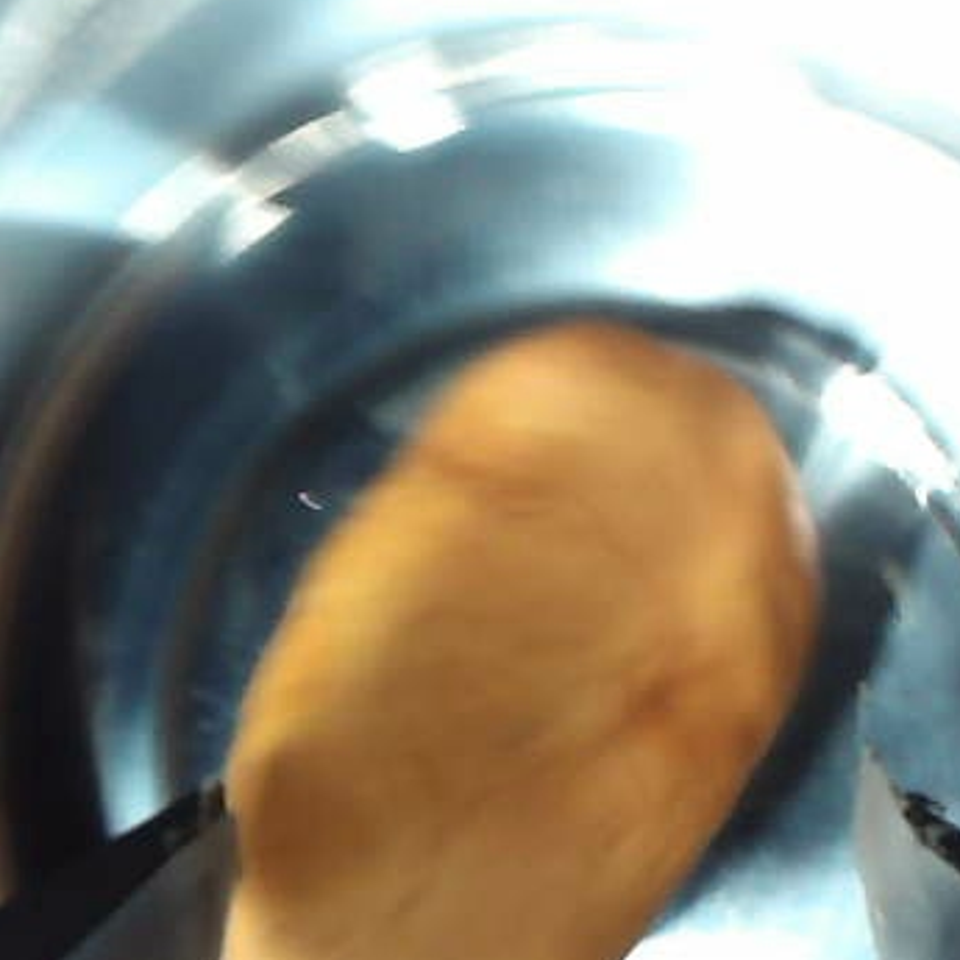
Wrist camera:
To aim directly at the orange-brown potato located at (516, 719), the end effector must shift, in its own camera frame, up.
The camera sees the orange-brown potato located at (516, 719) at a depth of 5 inches.
